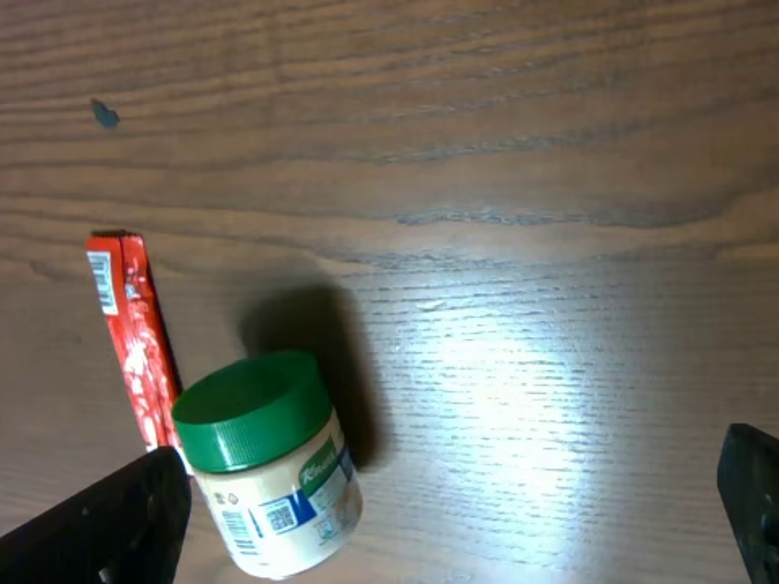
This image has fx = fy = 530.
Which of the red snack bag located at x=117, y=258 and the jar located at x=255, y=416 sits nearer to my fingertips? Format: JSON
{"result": "jar"}
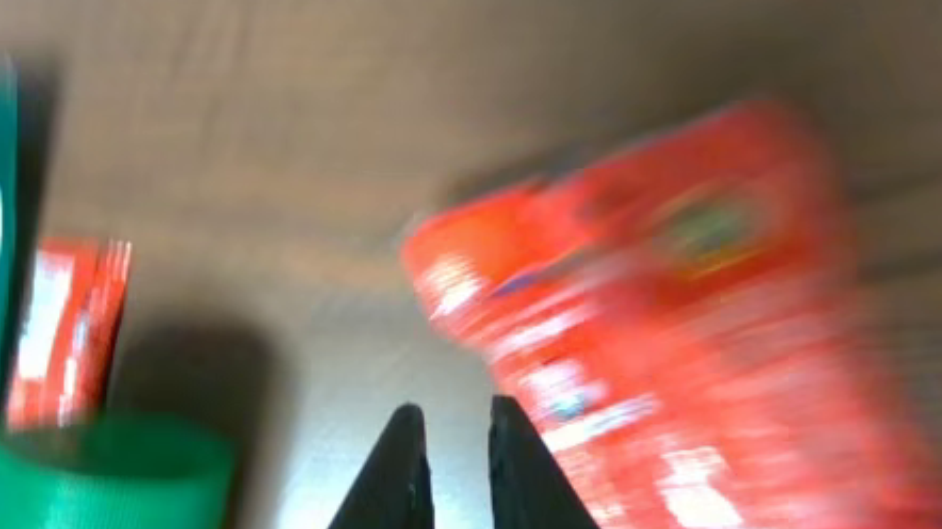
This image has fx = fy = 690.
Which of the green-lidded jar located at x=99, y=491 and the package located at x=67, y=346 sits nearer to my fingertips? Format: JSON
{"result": "green-lidded jar"}
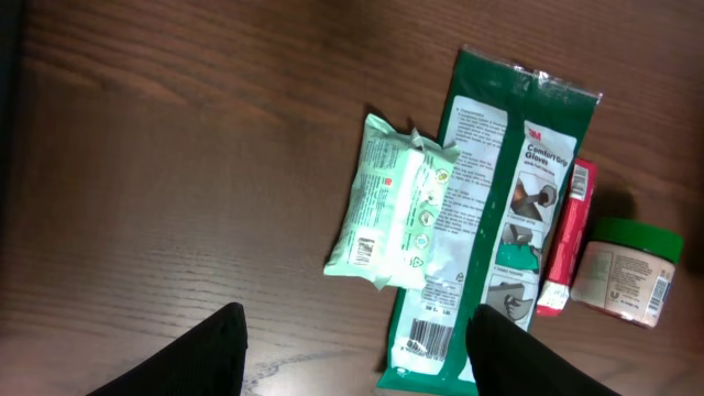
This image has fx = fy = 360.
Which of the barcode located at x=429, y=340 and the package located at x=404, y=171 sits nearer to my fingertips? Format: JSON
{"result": "package"}
